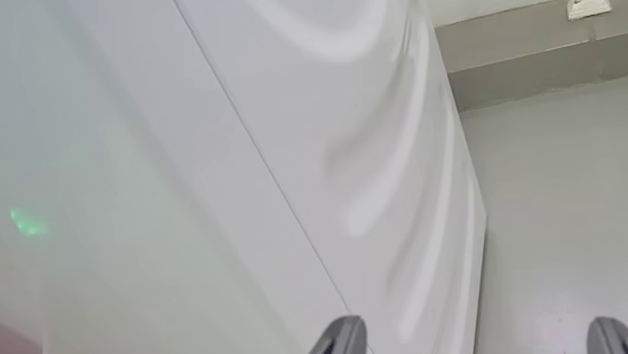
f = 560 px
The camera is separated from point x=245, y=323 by 25.3 centimetres.
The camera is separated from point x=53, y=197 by 23.8 centimetres.
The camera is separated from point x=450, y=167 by 57.8 centimetres.
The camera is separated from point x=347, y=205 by 33.4 centimetres.
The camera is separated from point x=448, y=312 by 48.3 centimetres.
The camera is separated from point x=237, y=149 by 25.3 centimetres.
